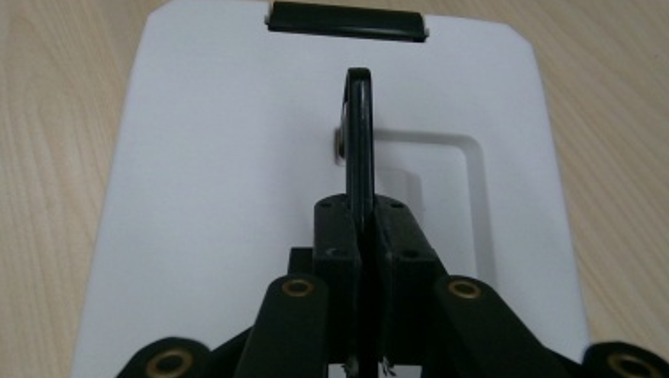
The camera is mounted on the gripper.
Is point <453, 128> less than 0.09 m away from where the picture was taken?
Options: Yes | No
No
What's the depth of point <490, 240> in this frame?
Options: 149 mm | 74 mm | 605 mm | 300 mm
149 mm
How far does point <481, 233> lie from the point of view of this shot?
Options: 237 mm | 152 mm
152 mm
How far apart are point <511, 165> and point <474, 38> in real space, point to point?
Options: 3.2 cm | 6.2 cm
6.2 cm
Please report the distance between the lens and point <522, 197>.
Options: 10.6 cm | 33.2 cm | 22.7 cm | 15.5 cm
15.5 cm
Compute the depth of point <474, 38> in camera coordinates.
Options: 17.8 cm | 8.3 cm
17.8 cm
